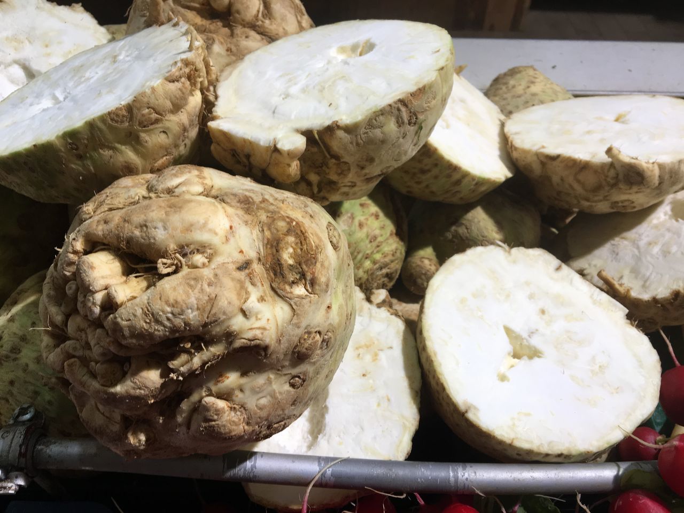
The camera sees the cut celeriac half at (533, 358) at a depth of 35 cm.
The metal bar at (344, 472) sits 28 cm from the camera.
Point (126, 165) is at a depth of 30 cm.
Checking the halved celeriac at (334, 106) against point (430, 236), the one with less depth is the halved celeriac at (334, 106).
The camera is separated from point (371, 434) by 33 cm.
